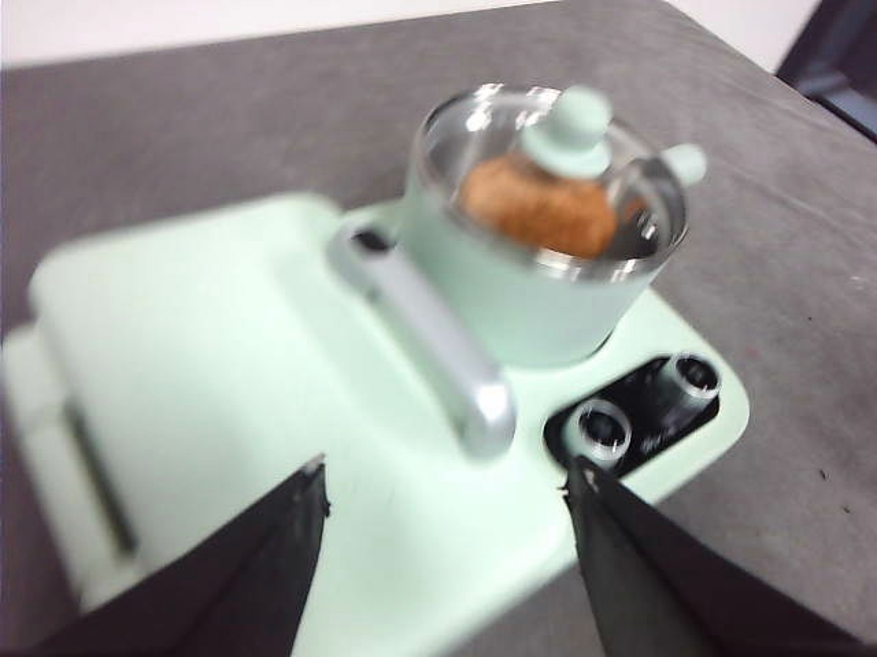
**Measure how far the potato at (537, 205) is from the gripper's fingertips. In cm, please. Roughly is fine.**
approx 25cm

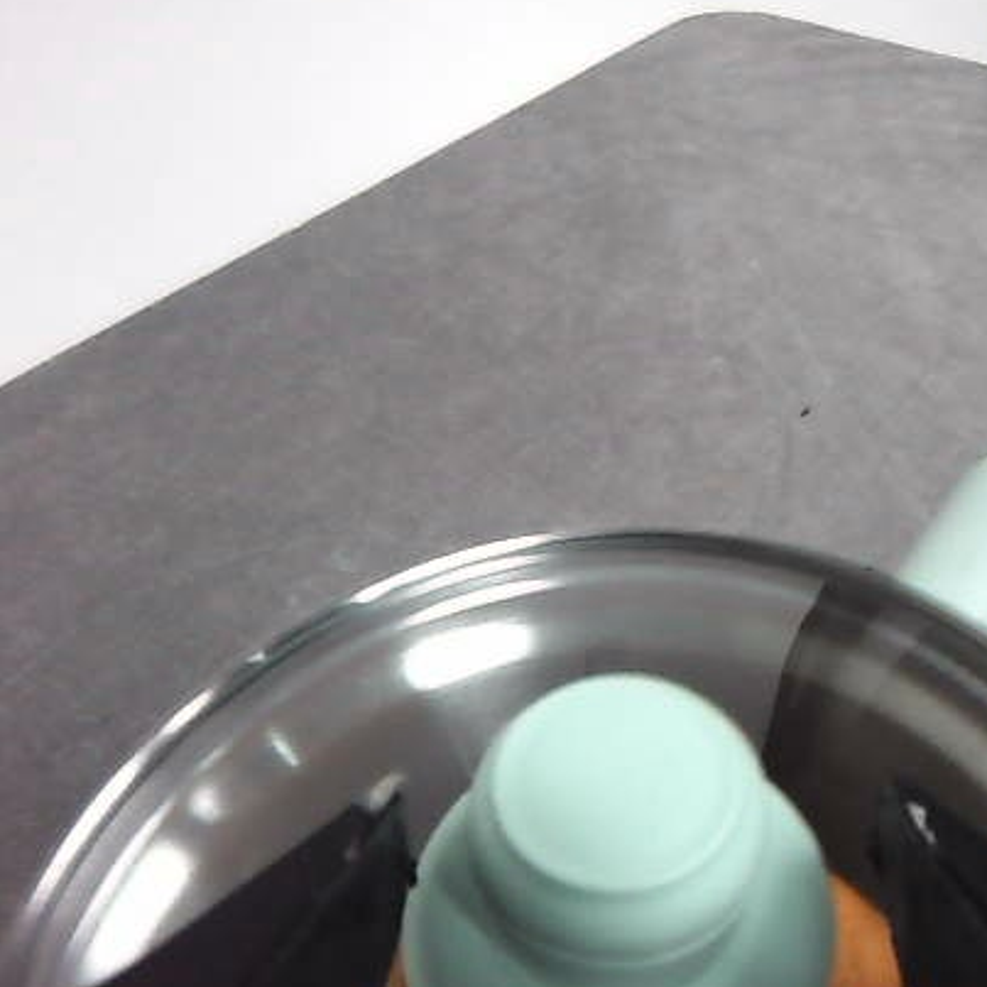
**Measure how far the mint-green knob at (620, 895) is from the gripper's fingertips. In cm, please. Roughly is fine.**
approx 2cm

